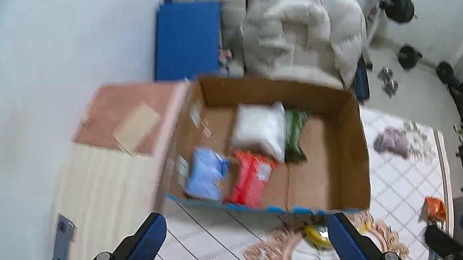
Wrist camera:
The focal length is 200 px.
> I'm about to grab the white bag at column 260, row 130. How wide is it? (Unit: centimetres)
approximately 10.2 cm
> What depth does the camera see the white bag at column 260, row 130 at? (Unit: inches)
approximately 14.9 in
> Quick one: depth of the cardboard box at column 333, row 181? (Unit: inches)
approximately 15.9 in
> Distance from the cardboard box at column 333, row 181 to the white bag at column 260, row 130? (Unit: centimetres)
approximately 19.3 cm
